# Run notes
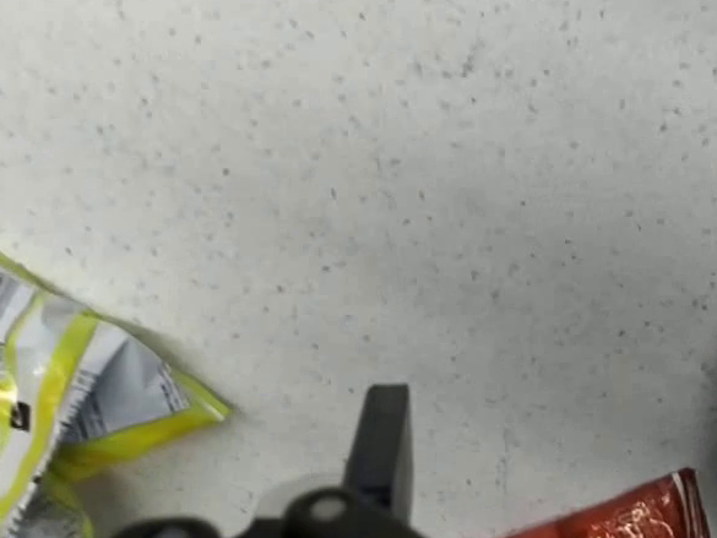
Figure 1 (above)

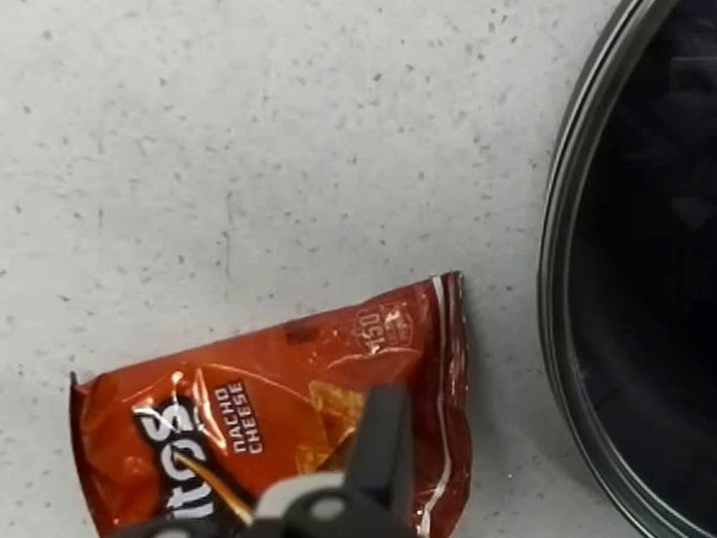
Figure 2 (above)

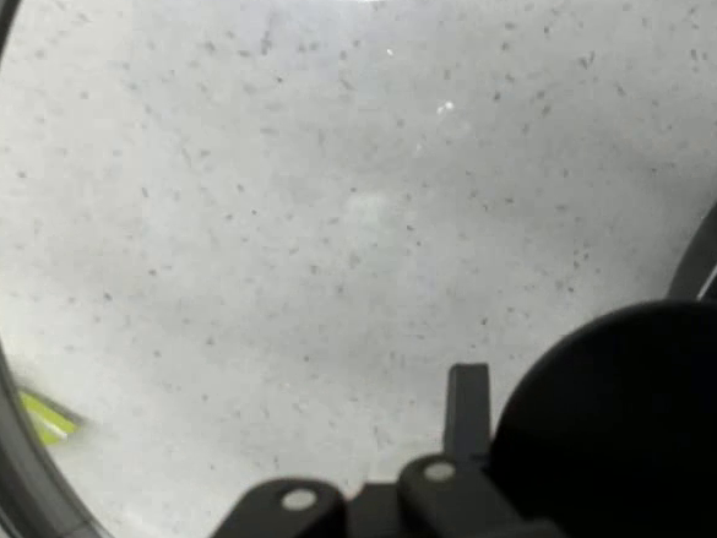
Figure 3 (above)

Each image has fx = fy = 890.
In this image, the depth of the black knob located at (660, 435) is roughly 5.6 inches.
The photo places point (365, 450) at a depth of 14.3 inches.
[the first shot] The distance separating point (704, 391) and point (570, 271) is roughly 3.2 inches.
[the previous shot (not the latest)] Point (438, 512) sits 12.3 inches from the camera.
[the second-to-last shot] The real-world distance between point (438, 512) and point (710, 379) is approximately 4.6 inches.
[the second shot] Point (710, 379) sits 13.0 inches from the camera.
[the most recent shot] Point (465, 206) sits 12.3 inches from the camera.
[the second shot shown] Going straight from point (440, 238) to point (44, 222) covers 5.3 inches.
